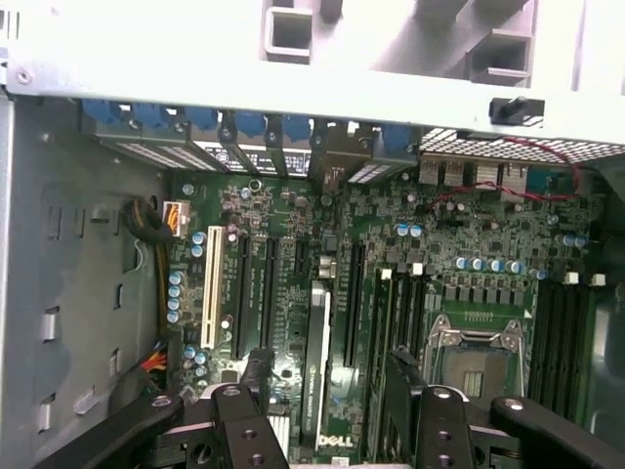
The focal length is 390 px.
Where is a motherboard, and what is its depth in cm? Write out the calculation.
Pixel: (261, 239)
Edges: (168, 320), (587, 309)
Apparent size = sqrt((587 - 168)^2 + (320 - 309)^2) = 419 px
True size ≈ 31.0 cm
Distance = focal length * true size / apparent size = 390 * 31.0 / 419 = 28.9 cm
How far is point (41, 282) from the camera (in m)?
0.153
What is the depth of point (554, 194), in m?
0.285
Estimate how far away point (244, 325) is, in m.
0.279
